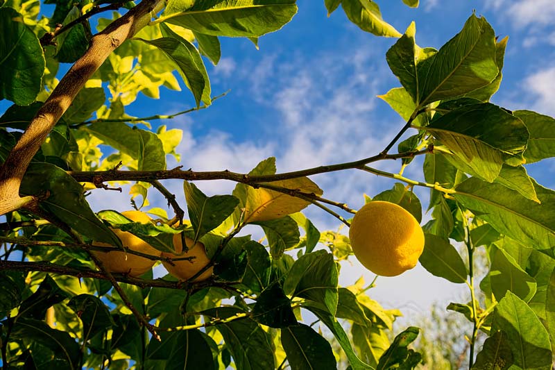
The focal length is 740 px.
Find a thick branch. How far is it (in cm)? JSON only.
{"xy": [226, 173], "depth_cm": 64.4}
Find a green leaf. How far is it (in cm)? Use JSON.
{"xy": [482, 137], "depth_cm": 65.5}
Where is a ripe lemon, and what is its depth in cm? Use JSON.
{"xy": [386, 238], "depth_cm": 73.6}
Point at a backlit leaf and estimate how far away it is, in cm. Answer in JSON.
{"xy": [65, 200], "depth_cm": 61.1}
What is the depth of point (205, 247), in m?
0.757
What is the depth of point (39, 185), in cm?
60.8
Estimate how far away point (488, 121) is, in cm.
64.9
